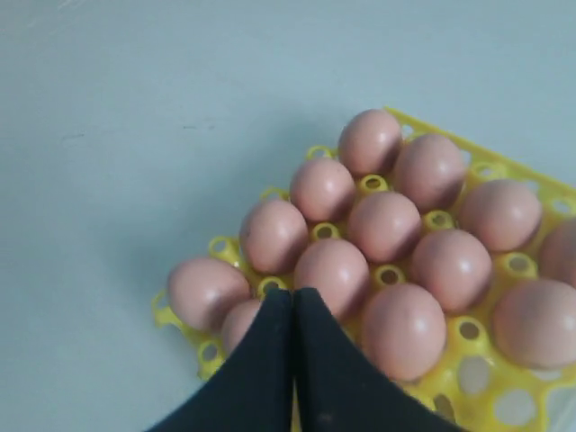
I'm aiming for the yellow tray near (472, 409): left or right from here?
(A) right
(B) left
A
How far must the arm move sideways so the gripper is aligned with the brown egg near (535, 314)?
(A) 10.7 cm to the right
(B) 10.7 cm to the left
A
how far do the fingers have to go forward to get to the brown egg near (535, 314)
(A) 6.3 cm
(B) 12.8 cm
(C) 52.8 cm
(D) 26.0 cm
A
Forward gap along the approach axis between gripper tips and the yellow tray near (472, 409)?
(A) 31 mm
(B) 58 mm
B
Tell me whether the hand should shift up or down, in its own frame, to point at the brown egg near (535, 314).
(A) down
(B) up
A
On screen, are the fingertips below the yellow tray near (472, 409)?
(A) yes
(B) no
B
